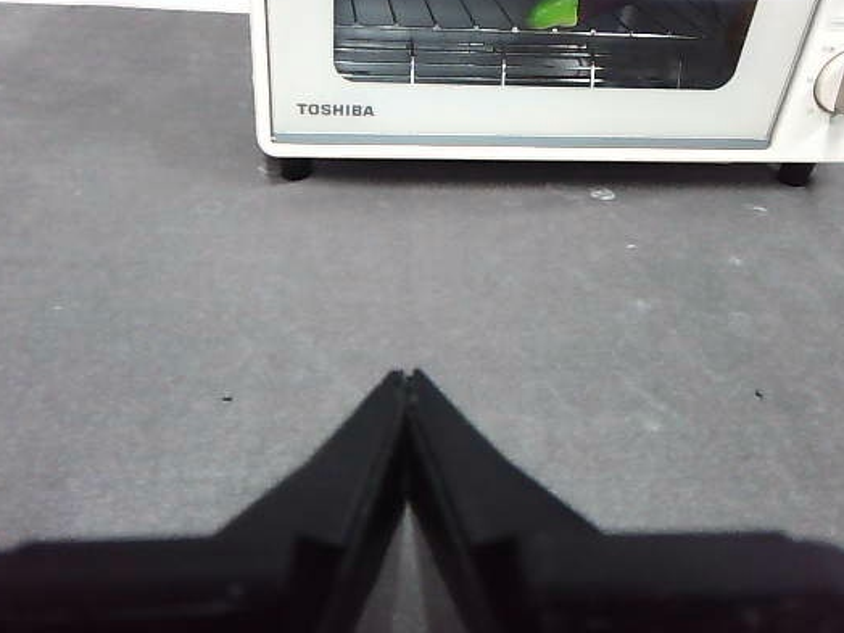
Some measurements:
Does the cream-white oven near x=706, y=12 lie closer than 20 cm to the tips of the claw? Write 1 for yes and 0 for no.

0

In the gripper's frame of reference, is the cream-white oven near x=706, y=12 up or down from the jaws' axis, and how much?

up by 5.1 cm

